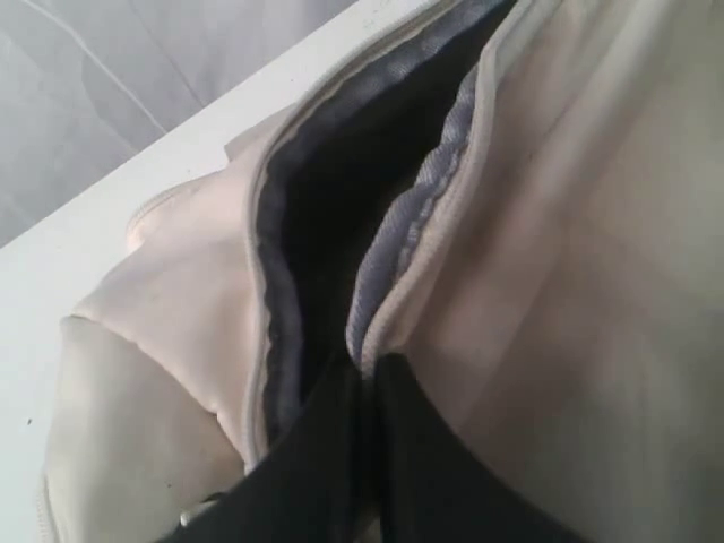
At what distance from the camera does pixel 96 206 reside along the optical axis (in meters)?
0.478

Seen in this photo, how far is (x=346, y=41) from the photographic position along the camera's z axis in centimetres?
51.3

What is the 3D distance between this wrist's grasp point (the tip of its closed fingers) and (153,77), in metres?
0.506

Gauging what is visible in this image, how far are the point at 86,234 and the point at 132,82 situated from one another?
16.3 cm

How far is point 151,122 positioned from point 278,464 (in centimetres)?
55.4

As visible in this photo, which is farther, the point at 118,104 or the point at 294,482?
the point at 118,104

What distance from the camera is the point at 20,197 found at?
542mm

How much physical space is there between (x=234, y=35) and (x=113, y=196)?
0.676ft

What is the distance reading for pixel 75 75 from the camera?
50.0cm

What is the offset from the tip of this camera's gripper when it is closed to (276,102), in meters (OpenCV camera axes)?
(-0.074, -0.157, 0.363)

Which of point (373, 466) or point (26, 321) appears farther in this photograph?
point (26, 321)

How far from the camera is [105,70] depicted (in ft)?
1.682

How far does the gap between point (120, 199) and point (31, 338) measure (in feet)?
0.422

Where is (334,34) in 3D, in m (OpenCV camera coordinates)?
(-0.024, -0.199, 0.524)

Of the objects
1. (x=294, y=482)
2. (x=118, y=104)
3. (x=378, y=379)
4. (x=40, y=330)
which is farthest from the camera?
(x=118, y=104)

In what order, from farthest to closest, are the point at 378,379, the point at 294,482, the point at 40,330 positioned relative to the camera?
the point at 40,330, the point at 378,379, the point at 294,482

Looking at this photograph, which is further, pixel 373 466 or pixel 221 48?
pixel 221 48

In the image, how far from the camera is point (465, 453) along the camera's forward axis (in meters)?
0.079

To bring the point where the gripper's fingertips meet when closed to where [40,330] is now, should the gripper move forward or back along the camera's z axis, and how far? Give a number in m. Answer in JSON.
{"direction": "forward", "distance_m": 0.299}

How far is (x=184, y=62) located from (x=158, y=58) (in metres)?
0.026

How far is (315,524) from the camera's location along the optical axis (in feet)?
0.202

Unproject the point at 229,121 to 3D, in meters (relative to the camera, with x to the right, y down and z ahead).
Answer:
(-0.114, -0.109, 0.486)

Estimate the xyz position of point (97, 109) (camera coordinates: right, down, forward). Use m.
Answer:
(-0.247, -0.130, 0.531)

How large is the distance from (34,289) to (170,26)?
0.262m

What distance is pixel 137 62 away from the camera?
1.721 ft

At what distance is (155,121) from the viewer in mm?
570

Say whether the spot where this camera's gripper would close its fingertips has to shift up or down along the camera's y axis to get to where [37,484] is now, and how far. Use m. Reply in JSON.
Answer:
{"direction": "down", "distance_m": 0.115}
